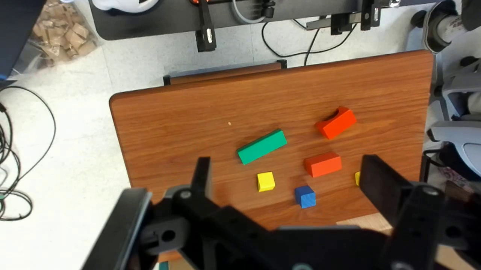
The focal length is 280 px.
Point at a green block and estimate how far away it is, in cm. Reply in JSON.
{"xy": [254, 150], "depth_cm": 51.8}
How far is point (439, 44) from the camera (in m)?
1.219
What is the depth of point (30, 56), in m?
0.978
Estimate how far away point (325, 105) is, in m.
0.526
